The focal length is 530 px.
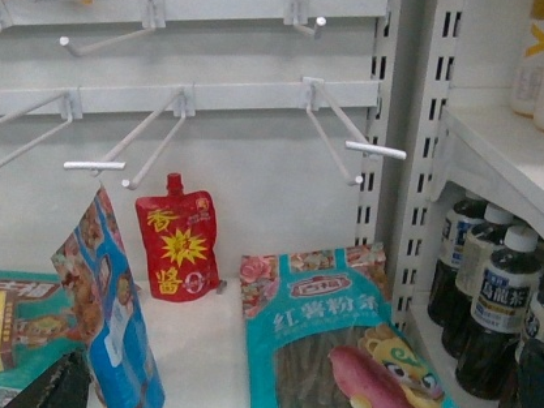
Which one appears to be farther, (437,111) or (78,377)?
(437,111)

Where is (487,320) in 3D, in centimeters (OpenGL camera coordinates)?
(23.5, -12.8, -57.5)

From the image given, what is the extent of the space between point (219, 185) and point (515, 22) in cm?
39.9

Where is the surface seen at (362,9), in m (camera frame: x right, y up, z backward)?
(0.096, 0.208, -0.593)

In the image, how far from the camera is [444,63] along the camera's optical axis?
0.652 meters

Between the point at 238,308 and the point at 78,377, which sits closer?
the point at 78,377

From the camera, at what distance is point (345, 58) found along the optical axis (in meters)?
0.640

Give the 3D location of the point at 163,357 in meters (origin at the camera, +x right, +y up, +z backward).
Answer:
(-0.126, -0.179, -0.589)

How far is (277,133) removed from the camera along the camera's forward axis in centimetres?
66.9

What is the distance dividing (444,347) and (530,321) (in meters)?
0.203

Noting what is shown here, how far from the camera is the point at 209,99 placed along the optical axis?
61.9cm

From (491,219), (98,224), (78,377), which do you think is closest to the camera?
(78,377)

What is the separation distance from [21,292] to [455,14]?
23.71 inches

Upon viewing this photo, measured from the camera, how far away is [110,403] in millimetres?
425

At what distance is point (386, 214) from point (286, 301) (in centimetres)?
21.9

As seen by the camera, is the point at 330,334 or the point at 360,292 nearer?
the point at 330,334

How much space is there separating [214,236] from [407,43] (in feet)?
1.102

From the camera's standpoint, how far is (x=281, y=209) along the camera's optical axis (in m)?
0.717

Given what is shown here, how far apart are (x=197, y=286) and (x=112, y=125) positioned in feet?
0.757

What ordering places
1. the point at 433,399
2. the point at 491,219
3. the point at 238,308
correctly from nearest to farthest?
the point at 433,399, the point at 491,219, the point at 238,308

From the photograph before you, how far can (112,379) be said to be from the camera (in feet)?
1.387

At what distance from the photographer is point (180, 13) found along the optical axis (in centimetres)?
57.4

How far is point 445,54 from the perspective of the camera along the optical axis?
2.125 ft
